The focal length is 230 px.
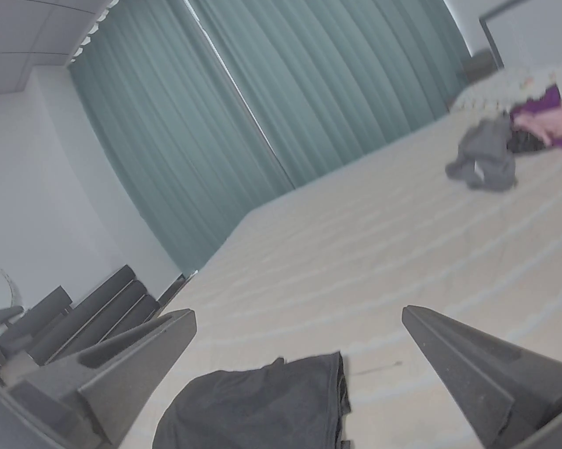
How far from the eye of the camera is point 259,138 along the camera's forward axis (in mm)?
1663

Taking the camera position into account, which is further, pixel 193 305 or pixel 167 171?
pixel 167 171

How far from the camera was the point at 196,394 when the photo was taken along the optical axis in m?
0.352

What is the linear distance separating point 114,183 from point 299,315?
2.478m

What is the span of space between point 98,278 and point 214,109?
1884mm

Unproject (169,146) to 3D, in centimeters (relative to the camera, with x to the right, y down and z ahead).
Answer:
(-100.3, -67.8, 185.1)

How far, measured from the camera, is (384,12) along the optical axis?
106.2 cm

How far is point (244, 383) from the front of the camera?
0.334 metres

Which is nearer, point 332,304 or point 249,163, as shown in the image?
point 332,304

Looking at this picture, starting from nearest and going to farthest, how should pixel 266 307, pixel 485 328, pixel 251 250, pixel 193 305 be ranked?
pixel 485 328 → pixel 266 307 → pixel 193 305 → pixel 251 250

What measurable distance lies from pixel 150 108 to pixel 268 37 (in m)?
1.207

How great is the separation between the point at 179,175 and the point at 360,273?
1942 mm

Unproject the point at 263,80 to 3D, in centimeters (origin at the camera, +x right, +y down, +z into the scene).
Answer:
(-13.8, -104.2, 145.7)

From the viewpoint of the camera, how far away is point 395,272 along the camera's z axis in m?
0.387

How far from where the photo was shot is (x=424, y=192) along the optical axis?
1.808 feet

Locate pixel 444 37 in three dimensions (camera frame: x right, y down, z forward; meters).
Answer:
(1.171, -1.315, 1.054)

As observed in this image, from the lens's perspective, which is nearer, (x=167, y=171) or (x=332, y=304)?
(x=332, y=304)

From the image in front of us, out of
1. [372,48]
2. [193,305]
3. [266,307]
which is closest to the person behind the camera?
[266,307]

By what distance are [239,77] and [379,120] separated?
42.71 inches

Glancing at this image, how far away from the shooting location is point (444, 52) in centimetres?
111.5

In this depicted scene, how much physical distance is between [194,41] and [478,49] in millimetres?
2113

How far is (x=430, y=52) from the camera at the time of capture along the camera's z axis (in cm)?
113.4

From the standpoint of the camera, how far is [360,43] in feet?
3.959
